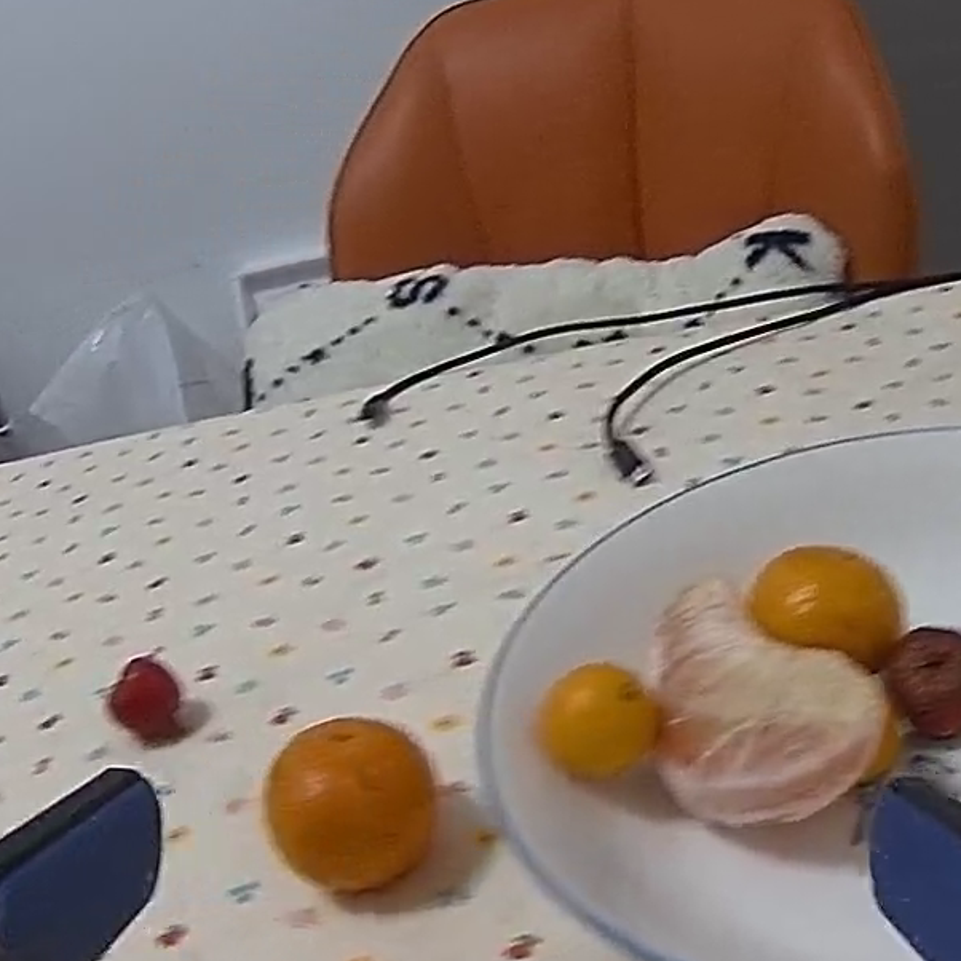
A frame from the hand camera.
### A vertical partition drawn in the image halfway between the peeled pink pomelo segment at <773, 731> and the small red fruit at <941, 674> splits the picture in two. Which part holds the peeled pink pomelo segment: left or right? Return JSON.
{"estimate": "left"}

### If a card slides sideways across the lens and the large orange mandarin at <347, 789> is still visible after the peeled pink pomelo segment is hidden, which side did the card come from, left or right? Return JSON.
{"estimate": "right"}

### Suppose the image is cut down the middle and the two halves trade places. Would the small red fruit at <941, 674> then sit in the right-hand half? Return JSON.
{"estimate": "no"}

